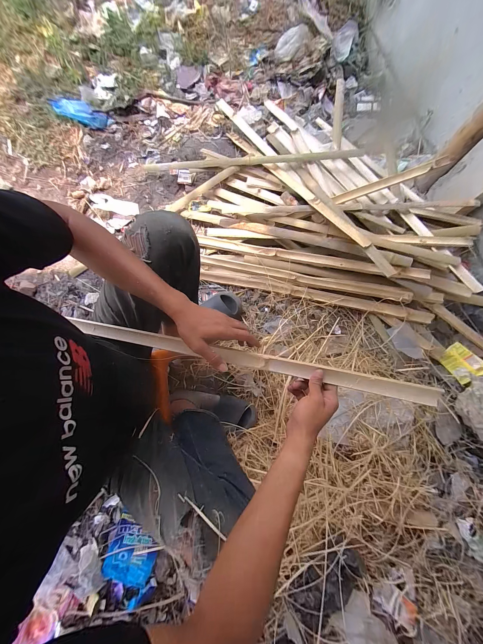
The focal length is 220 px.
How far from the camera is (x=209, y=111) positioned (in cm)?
104.0

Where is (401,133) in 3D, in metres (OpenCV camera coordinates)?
(0.742, -0.878, 1.012)

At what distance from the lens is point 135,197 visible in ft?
3.191

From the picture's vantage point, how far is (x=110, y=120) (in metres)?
1.009

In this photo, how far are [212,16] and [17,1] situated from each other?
902 mm

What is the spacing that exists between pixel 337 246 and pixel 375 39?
1279 millimetres

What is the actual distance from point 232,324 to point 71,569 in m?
0.895

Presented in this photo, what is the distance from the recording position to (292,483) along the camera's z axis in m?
0.327

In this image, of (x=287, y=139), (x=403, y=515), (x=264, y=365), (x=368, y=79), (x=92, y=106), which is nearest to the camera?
(x=264, y=365)

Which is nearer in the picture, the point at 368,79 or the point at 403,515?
the point at 403,515

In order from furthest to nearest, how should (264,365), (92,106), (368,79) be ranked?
(368,79) → (92,106) → (264,365)

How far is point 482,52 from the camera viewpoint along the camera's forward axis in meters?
0.779

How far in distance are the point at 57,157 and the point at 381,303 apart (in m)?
1.489

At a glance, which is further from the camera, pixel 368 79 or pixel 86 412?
pixel 368 79

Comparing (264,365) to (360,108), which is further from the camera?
(360,108)

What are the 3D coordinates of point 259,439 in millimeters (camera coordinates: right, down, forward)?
(58, 375, 693)

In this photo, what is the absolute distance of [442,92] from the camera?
89.9 centimetres

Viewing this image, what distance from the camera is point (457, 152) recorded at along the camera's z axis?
2.583 feet

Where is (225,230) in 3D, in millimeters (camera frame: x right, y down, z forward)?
(-64, -375, 889)

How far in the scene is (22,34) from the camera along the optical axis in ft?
3.409

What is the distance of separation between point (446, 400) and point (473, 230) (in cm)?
57.8

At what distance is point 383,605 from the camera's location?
0.618 m

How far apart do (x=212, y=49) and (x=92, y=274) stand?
4.110 feet
